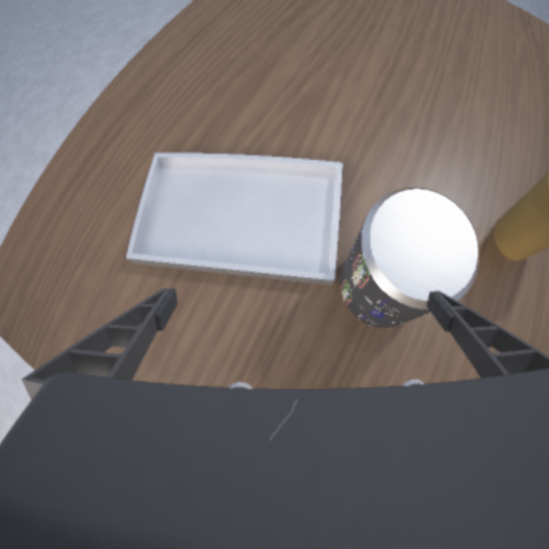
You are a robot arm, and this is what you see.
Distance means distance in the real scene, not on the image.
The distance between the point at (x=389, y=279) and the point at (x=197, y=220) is 19.2 centimetres.
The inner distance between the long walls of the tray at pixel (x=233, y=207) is 10.0 centimetres.
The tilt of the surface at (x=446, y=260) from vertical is 90 deg.
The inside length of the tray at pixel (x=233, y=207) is 17.2 centimetres.
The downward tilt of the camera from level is 75 deg.
